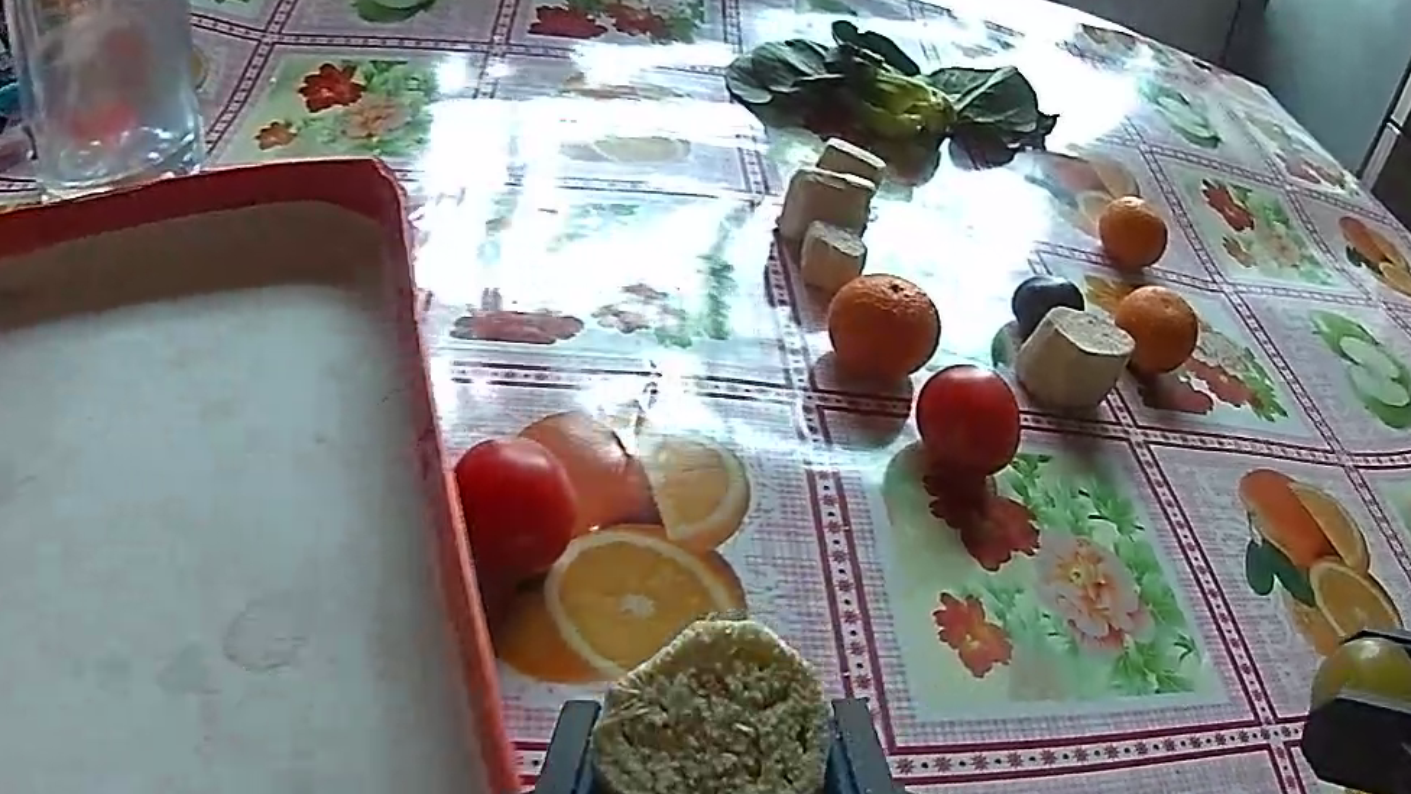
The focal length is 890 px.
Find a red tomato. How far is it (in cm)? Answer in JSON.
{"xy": [967, 412], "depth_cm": 24.7}
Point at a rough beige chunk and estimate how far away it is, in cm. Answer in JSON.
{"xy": [710, 745], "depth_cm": 9.6}
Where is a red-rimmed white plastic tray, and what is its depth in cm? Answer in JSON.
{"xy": [91, 641], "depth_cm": 17.1}
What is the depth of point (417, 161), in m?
0.339
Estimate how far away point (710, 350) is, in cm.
28.1
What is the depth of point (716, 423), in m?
0.258
